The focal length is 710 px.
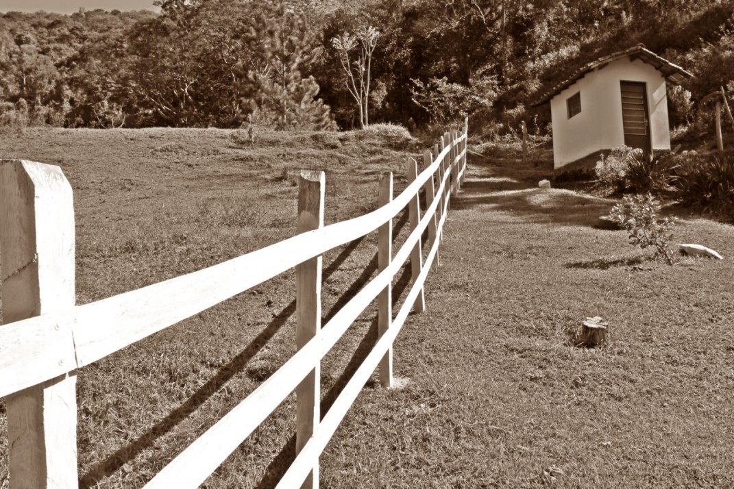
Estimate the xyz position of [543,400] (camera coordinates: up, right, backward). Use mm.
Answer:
(-1095, 1233, -4922)

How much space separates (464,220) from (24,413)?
11510 mm

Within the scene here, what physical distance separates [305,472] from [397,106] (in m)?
41.7

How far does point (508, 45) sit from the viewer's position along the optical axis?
4144 cm

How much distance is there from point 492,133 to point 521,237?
70.5 ft

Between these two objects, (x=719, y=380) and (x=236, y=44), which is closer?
(x=719, y=380)

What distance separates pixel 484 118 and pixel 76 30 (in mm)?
37467

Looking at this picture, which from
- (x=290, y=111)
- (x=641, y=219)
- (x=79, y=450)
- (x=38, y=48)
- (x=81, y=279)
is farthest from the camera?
(x=38, y=48)

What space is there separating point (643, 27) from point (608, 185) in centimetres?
2275

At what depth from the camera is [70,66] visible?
5089cm

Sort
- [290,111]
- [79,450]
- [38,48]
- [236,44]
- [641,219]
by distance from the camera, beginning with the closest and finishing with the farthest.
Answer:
[79,450] → [641,219] → [290,111] → [236,44] → [38,48]

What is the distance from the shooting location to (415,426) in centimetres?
446

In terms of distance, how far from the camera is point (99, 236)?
33.0ft

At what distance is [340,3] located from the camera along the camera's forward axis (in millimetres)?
58485

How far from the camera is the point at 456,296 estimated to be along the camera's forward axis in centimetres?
763

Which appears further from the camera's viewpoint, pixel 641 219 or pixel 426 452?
pixel 641 219

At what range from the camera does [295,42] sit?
3732 cm

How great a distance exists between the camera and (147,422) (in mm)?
4333

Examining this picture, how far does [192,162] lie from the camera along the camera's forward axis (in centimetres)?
2043

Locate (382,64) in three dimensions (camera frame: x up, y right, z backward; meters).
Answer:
(11.27, 0.99, -44.22)

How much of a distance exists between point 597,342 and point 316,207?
12.1 feet

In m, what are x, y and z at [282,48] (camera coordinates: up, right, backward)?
(10.29, -4.46, -37.37)

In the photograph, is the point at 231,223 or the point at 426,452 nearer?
the point at 426,452
